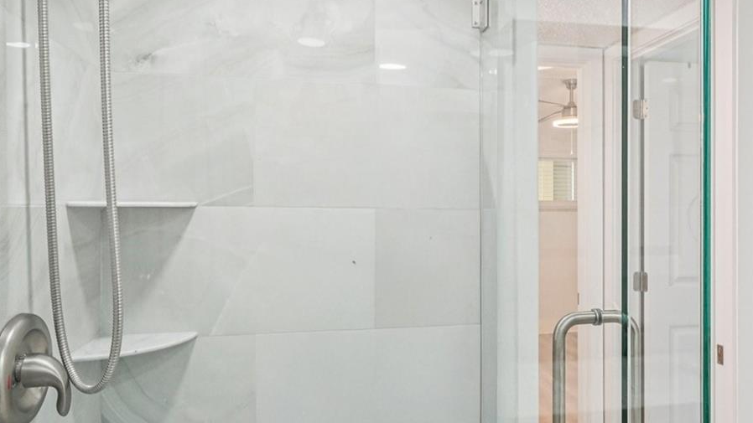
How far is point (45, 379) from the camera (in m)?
0.902
